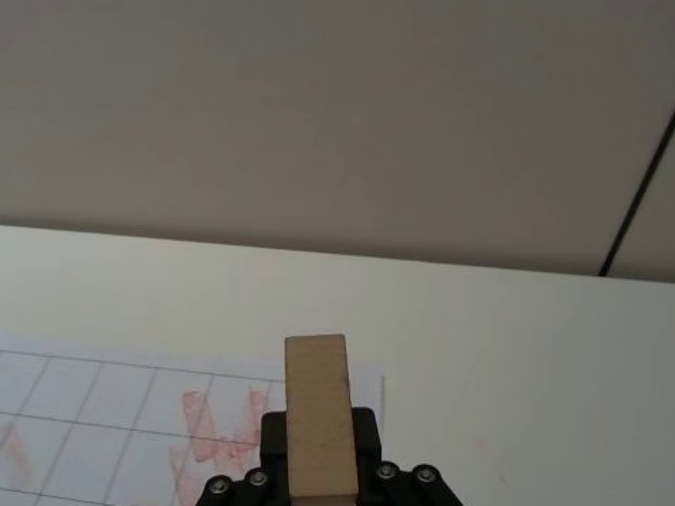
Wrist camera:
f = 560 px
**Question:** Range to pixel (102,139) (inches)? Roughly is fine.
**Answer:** 13 in.

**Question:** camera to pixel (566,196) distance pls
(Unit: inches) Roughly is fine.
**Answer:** 12 in.

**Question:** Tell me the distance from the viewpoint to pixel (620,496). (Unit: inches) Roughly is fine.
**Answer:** 10 in.

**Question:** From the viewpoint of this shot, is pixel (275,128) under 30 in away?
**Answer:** Yes.

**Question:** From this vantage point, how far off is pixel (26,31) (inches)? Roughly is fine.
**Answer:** 11 in.

